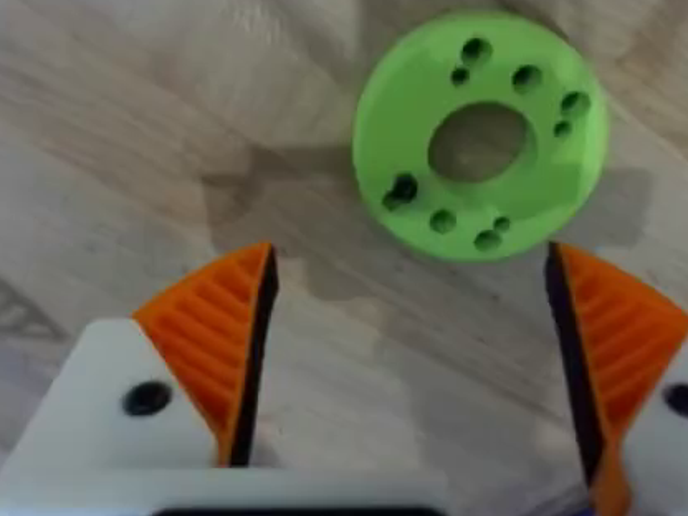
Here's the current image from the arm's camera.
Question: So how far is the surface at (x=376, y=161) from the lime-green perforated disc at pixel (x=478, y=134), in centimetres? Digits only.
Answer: 4.2

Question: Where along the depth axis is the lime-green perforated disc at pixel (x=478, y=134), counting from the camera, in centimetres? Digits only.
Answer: 21.6

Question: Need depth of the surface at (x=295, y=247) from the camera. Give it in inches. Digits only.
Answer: 9.7

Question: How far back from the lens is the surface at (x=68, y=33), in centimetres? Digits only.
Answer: 20.5

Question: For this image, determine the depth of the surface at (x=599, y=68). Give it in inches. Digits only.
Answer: 8.0

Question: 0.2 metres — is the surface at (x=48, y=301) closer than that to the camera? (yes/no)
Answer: no

